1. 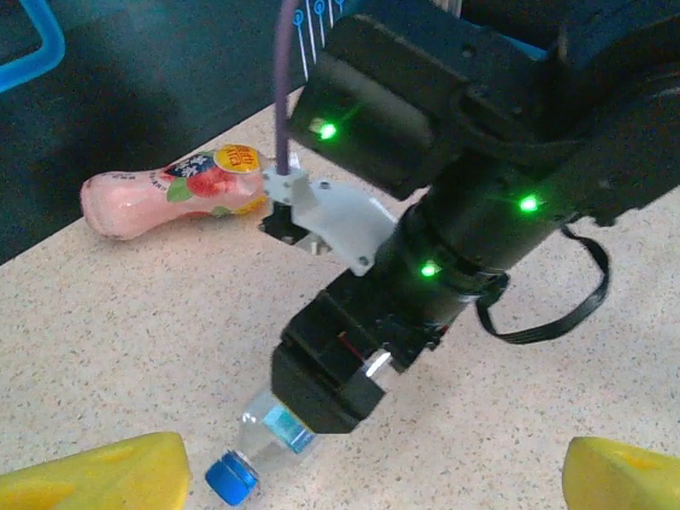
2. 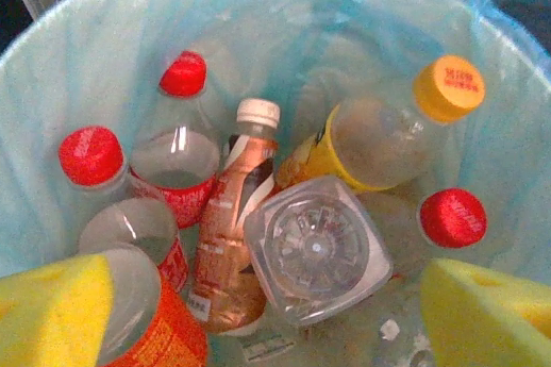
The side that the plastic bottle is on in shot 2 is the right.
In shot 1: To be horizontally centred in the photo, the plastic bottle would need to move right.
